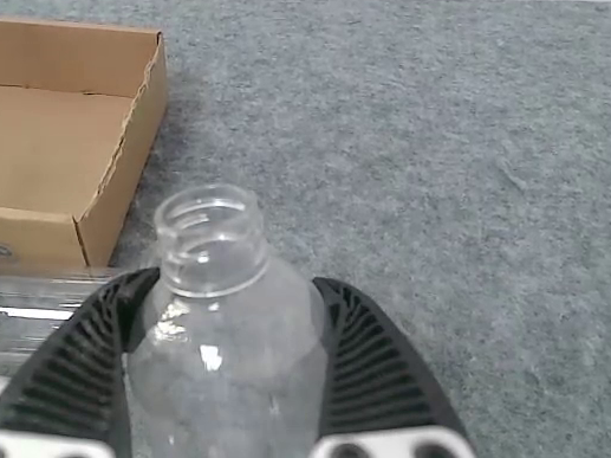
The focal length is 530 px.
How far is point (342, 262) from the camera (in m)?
0.275
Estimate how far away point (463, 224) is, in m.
0.293
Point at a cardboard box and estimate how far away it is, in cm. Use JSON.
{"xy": [13, 133], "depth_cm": 34.4}
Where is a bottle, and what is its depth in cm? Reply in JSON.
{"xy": [228, 356], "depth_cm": 10.7}
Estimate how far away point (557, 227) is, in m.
0.293
